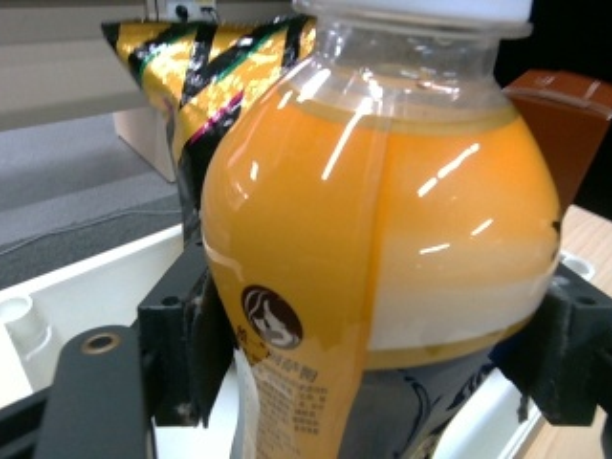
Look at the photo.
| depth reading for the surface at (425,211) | 5.7 cm. |
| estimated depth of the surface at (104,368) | 6.4 cm. |
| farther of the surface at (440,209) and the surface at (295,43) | The surface at (295,43). |
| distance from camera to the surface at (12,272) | 124.6 cm. |
